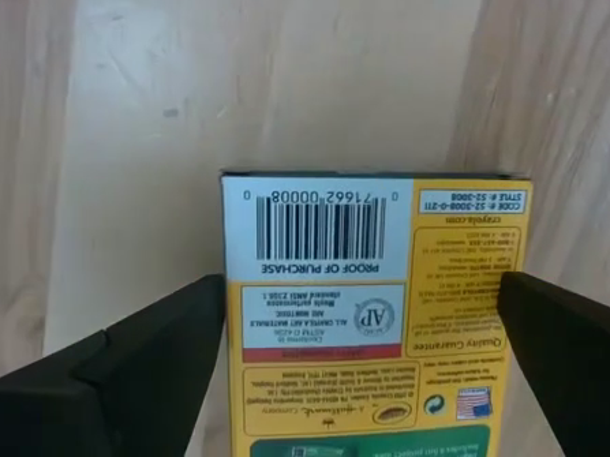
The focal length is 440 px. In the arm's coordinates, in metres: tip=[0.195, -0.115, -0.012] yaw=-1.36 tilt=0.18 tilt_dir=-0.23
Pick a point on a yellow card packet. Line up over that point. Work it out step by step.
Yellow card packet: at (366, 261)
Going straight down, the gripper lands at: (369, 292)
Offset right in the picture ≈ -0.003 m
Offset up in the picture ≈ 0.011 m
Picture right, in the arm's axes = (cos(yaw), sin(yaw)) = (cos(-1.36), sin(-1.36)) = (0.209, -0.978)
Picture up, in the arm's axes = (-sin(yaw), cos(yaw)) = (0.978, 0.209)
Move = offset right × picture right + offset up × picture up = -0.003 × (0.209, -0.978) + 0.011 × (0.978, 0.209) = (0.010, 0.005) m
New position = tip + move = (0.195, -0.115) + (0.010, 0.005) = (0.205, -0.110) m
Length of the move = √(0.010² + 0.005²) = 0.011 m
Lined up already (within 0.02 m)? 0.011 < 0.02, so yes
